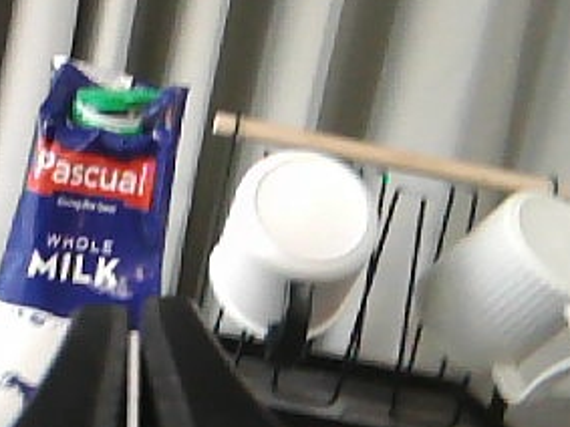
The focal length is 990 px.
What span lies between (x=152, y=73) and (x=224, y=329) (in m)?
0.21

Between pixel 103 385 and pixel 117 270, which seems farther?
pixel 117 270

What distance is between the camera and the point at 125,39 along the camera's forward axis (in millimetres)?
759

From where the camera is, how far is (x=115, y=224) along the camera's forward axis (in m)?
0.39

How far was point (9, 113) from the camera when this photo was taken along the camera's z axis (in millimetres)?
760

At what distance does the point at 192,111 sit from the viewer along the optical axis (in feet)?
2.58

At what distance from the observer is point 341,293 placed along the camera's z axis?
624 millimetres

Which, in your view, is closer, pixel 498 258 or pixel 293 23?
pixel 498 258

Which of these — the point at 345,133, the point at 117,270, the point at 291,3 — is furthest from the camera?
the point at 345,133

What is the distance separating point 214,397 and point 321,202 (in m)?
0.52

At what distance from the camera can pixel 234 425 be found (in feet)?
0.28

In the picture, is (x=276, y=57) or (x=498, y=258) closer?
(x=498, y=258)

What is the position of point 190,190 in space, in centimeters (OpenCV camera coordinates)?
(-7.7, -1.8, 80.4)

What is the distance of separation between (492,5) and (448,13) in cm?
3.4

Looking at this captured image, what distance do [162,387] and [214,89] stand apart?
2.350 ft

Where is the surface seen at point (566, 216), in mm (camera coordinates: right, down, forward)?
(176, 0, 661)

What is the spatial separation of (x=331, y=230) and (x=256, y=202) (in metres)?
0.05

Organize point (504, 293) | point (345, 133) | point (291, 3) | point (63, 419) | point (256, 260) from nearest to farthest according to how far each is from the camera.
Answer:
point (63, 419), point (256, 260), point (504, 293), point (291, 3), point (345, 133)

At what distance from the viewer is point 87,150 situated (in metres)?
0.38

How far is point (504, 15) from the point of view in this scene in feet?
2.69

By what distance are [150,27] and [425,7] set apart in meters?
0.22

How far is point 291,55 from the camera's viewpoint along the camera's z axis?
797mm

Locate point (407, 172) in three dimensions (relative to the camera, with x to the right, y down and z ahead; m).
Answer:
(0.083, -0.029, 0.696)
